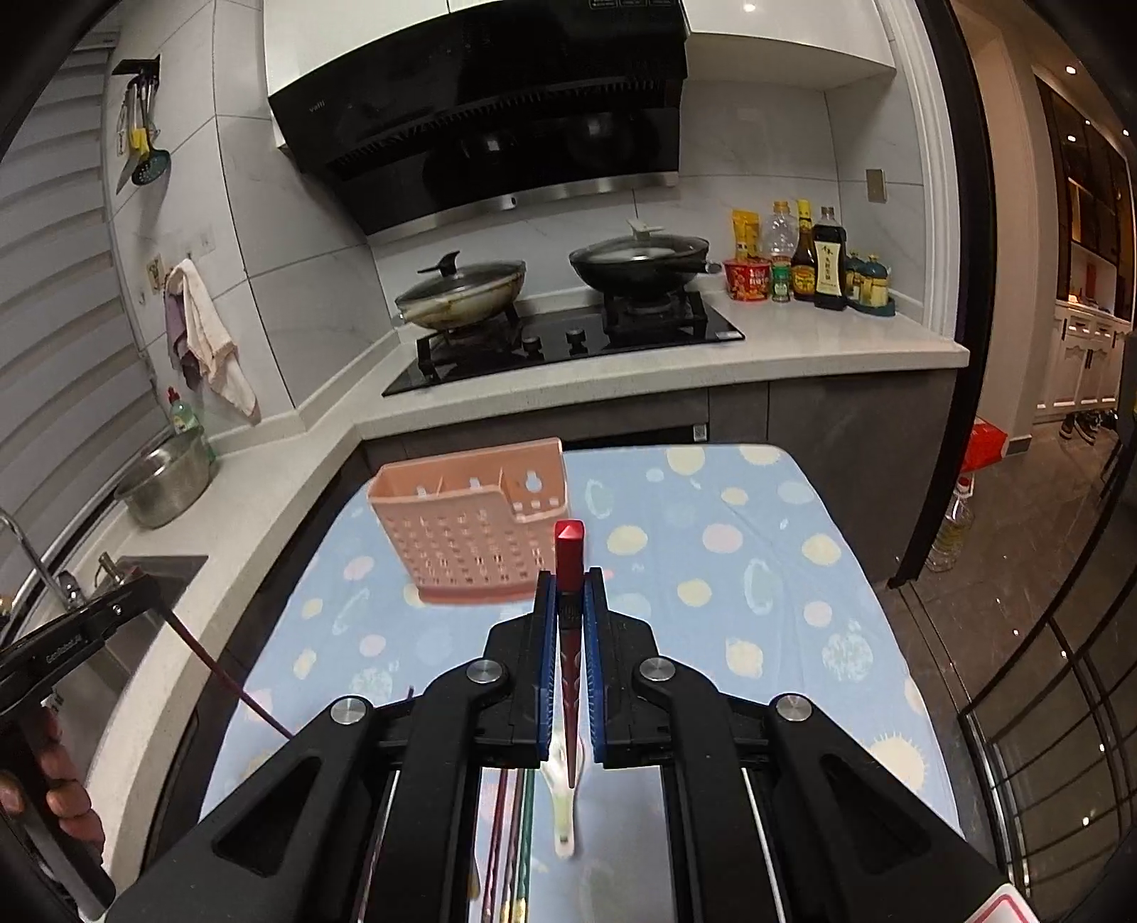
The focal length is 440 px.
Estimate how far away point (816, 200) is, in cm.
97.9
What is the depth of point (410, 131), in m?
0.722
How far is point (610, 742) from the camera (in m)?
0.059
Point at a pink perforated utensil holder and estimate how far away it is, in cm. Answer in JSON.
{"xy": [467, 520], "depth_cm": 38.4}
